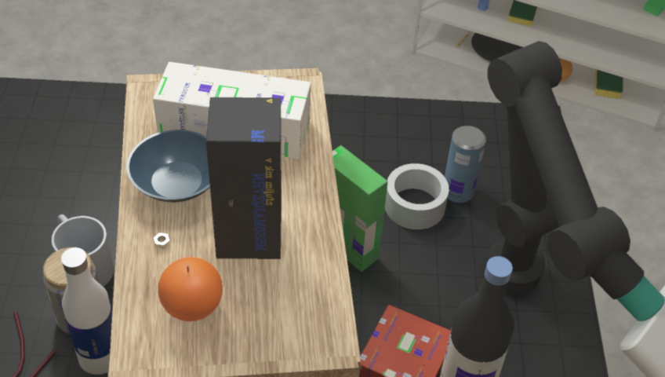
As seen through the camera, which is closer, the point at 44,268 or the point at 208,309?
the point at 208,309

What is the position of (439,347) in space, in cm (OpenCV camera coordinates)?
(15.2, 22.6, 137.5)

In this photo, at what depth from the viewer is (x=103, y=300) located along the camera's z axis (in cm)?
126.6

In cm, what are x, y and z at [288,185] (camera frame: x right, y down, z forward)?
(-5.4, -0.3, 120.2)

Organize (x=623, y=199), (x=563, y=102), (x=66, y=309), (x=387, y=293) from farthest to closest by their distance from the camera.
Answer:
(x=563, y=102), (x=623, y=199), (x=387, y=293), (x=66, y=309)

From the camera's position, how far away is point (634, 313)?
3.825 ft

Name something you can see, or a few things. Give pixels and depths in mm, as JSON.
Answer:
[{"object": "box", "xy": [404, 347], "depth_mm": 1372}]

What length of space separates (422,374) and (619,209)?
1.288m

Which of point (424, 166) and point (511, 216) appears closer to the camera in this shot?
point (511, 216)

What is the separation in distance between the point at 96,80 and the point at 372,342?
159.7 cm

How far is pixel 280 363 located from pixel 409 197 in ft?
2.041

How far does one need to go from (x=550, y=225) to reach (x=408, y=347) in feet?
0.881

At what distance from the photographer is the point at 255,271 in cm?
111.2

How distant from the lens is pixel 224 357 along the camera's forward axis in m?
1.035

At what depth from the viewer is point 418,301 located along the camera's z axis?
4.802 feet

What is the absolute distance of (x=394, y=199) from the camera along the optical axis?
153.3 centimetres

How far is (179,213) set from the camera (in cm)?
116.6

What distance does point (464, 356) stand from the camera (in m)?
1.225
